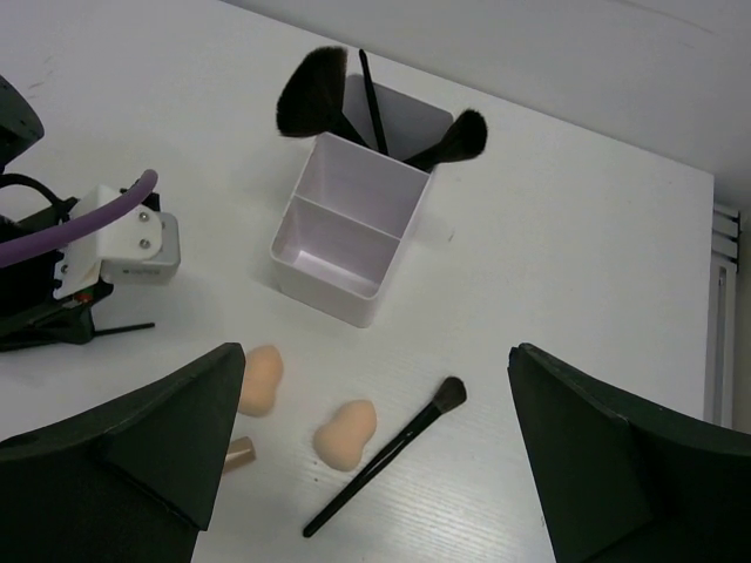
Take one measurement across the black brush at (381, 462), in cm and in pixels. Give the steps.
Real size ≈ 17.1 cm
Edges: (307, 537), (462, 382)
Apparent size = √((462 − 307)² + (537 − 382)²) = 219 px
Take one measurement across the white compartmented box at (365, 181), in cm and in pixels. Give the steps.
Real size ≈ 19.2 cm
Edges: (312, 307), (403, 94)
Apparent size = √((403 − 312)² + (307 − 94)²) = 232 px
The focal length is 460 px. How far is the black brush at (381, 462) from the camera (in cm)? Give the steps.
Depth = focal length × real size / apparent size = 460 × 17.1 / 219 = 35.9 cm
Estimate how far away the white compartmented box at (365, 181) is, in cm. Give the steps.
Depth = focal length × real size / apparent size = 460 × 19.2 / 232 = 38.1 cm
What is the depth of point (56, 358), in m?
0.38
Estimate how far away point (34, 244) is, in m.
0.19
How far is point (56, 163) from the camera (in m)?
0.45
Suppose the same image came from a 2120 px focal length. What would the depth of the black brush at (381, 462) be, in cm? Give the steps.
Depth = focal length × real size / apparent size = 2120 × 17.1 / 219 = 165.5 cm
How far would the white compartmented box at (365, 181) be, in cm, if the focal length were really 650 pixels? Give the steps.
Depth = focal length × real size / apparent size = 650 × 19.2 / 232 = 53.8 cm
